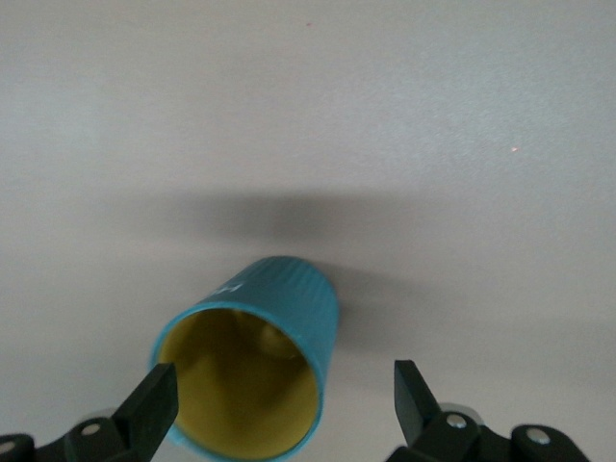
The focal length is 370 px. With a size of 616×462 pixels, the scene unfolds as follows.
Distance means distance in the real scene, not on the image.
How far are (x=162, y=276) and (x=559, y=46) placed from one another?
0.936ft

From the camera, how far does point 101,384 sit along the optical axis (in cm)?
29.7

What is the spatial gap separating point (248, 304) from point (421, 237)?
0.393 ft

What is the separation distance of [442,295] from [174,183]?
0.192 meters

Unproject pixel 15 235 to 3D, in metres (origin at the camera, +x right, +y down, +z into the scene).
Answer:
(-0.227, 0.002, 0.284)

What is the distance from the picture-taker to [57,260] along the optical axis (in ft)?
0.926

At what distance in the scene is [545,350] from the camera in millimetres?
231

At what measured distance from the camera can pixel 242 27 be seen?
8.97 inches

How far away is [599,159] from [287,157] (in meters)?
0.180

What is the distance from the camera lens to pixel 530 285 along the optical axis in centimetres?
22.6

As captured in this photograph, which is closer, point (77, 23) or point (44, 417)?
point (77, 23)

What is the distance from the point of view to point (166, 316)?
274 mm

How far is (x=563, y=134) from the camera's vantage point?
0.208m

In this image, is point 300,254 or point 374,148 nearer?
point 374,148

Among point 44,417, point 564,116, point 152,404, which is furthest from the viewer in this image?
point 44,417

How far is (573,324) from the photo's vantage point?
226mm

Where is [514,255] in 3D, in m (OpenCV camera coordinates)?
(0.124, 0.014, 0.224)

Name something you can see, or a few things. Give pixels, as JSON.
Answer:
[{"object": "ribbed dark teal mug", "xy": [259, 370]}]
